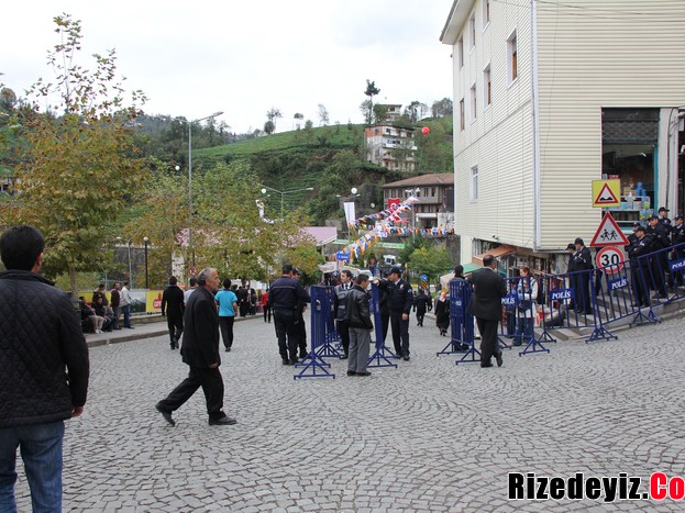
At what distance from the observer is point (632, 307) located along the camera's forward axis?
14.5 metres

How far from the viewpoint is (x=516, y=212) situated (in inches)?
832

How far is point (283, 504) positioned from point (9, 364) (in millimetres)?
2270

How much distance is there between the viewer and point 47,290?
3962mm

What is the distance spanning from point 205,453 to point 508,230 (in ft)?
57.7

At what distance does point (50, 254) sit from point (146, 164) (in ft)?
15.2

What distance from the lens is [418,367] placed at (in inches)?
470

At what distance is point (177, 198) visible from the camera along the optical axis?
3510 cm

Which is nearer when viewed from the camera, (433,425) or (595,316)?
(433,425)

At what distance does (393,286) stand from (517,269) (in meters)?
11.7

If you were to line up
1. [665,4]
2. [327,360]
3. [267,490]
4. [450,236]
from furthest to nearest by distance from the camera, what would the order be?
[450,236], [665,4], [327,360], [267,490]

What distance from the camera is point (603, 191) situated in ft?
46.1

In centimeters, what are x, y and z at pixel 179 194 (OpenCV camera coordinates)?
(-911, -345, 3707)

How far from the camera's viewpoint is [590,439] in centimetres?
642

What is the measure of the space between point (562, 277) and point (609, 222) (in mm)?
1528

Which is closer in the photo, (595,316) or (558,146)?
(595,316)

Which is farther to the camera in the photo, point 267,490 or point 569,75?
point 569,75

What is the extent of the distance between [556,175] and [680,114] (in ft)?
12.4

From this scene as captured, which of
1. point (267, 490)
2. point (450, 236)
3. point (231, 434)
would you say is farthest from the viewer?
point (450, 236)

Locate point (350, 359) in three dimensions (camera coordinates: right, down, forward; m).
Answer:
(0.13, 1.72, 11.04)

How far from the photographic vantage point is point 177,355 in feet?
50.0

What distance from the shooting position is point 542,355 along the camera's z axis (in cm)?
1253

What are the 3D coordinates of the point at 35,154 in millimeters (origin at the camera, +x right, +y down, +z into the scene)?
(-8765, -2921, 18900)
